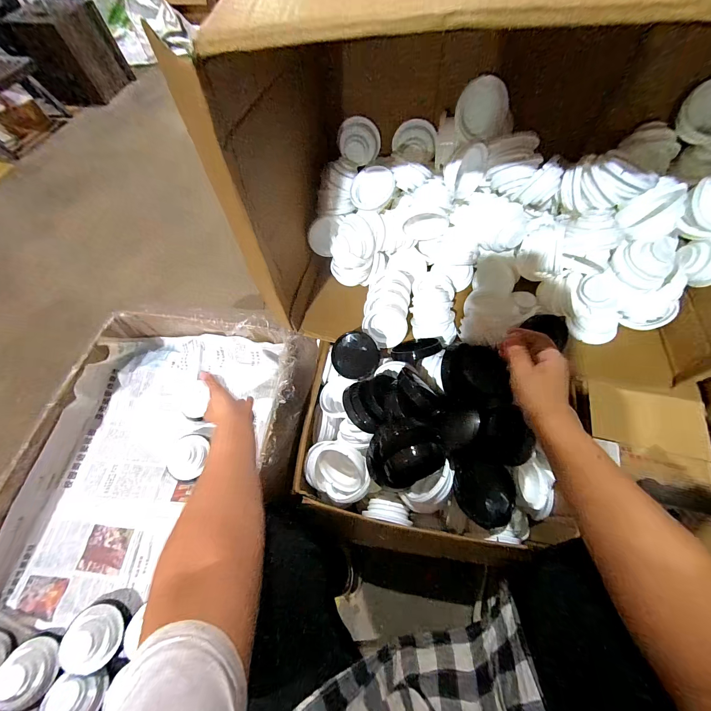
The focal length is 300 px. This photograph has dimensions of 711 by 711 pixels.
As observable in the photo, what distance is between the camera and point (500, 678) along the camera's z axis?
1.128ft

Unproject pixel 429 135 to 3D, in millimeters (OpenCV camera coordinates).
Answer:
(129, -387, 529)

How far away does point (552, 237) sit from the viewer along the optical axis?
0.47 meters

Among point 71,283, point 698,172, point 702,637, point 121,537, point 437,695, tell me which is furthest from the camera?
point 71,283

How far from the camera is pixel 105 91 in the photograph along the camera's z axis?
5.180ft

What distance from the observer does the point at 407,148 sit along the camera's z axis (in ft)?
1.78

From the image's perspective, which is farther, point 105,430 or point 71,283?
point 71,283

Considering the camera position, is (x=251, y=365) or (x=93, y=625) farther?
(x=251, y=365)

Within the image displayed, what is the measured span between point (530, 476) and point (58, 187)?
1933mm

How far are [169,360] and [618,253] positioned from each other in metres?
0.89

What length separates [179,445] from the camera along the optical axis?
60.8cm

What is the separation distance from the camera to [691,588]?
228 mm

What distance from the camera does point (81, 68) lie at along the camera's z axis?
1502 mm

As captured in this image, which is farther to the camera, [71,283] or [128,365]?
[71,283]

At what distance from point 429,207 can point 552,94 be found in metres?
0.25

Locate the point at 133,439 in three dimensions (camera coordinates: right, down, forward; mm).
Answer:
(-460, 174, 623)

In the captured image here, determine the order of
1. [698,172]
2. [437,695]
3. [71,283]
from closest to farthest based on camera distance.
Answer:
[437,695] → [698,172] → [71,283]

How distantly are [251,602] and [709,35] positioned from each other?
0.84 metres

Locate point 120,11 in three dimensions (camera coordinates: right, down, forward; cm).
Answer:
(-131.8, -192.8, 168.8)

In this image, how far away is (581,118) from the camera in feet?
1.59

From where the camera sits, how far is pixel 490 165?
1.627 ft

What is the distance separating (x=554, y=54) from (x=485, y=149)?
0.16m

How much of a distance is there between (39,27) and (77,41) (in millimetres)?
151
